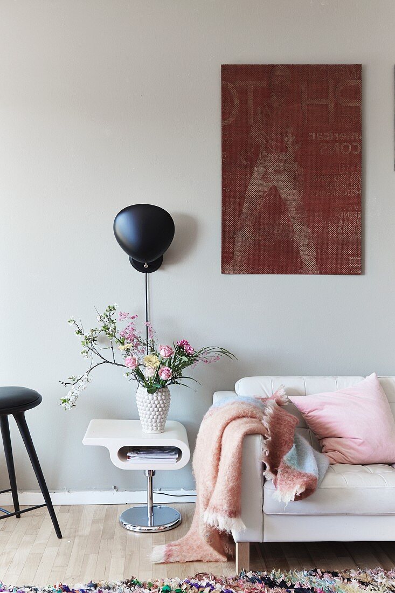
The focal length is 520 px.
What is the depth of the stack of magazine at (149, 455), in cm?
250.8
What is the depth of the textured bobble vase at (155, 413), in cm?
254.1
